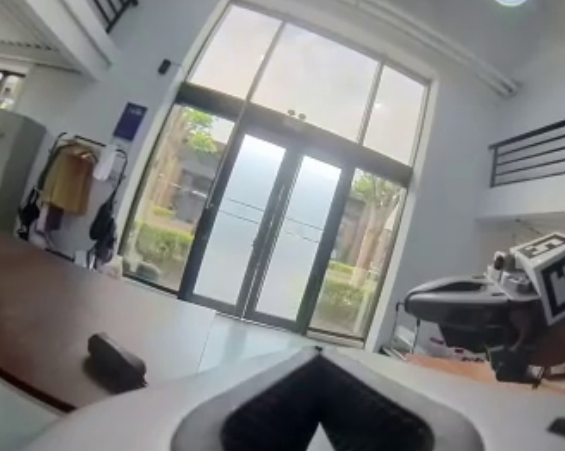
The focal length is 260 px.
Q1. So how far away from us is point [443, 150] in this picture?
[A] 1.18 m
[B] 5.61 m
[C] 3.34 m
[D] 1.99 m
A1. C

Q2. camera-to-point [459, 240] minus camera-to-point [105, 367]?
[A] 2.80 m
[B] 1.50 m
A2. A

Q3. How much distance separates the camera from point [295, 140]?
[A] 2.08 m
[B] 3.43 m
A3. B

